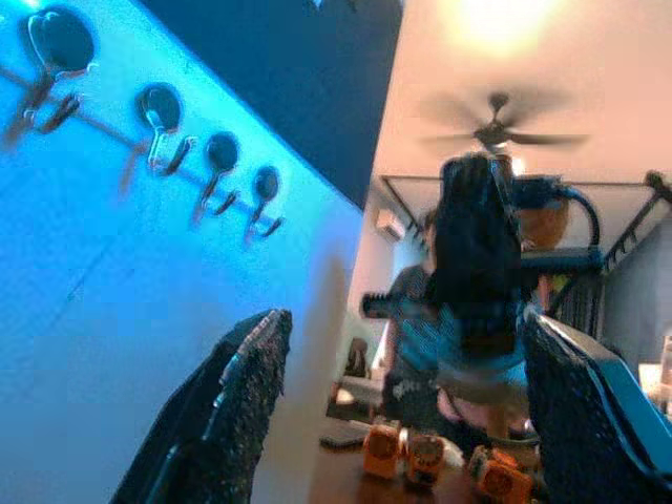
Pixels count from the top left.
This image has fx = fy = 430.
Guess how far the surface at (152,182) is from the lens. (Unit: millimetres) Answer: 198 millimetres
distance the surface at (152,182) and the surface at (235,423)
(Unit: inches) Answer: 6.0 inches
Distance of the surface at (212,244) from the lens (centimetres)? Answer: 24.0 centimetres
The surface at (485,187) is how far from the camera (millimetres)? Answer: 202 millimetres
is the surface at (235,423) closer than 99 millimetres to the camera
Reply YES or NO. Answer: YES
